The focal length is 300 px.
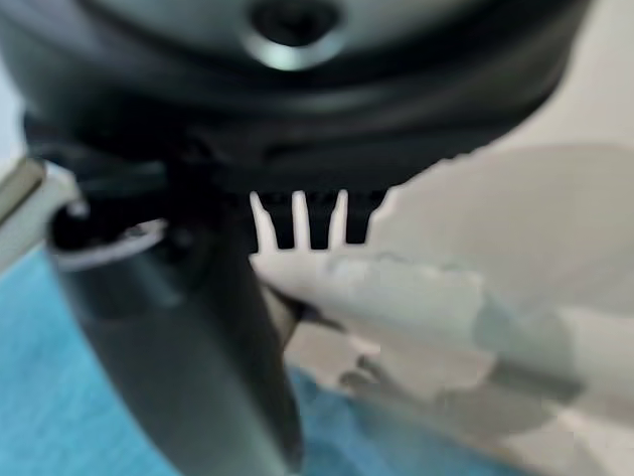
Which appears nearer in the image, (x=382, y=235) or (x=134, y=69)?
(x=134, y=69)

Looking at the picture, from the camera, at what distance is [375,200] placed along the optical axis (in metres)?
0.10

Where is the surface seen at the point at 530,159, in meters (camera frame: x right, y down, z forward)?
(0.093, -0.034, 0.135)

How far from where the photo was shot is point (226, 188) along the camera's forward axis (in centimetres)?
6.6

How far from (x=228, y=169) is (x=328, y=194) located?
2.01 inches

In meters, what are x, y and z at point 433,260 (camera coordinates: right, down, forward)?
(0.068, 0.013, 0.178)

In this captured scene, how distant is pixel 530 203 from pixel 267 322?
0.419ft

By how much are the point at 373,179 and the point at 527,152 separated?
0.352 ft

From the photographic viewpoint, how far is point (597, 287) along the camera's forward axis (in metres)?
0.12

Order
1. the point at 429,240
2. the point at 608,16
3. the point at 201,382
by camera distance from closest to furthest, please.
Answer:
1. the point at 201,382
2. the point at 608,16
3. the point at 429,240

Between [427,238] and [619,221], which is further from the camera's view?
[427,238]

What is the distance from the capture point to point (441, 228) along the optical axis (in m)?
0.17

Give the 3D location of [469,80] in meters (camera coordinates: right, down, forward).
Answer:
(0.023, -0.024, 0.047)

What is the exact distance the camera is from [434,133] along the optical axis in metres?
0.06

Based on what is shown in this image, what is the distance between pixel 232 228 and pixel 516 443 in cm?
18.3

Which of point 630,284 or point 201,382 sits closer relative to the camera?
point 201,382

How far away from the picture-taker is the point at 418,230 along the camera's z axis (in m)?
0.18

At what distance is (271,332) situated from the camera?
0.08 meters

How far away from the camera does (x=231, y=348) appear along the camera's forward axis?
67mm

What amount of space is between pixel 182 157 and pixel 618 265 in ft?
0.52

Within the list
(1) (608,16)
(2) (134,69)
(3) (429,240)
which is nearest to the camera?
(2) (134,69)

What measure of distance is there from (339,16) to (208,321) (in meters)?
0.06

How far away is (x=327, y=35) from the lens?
43mm
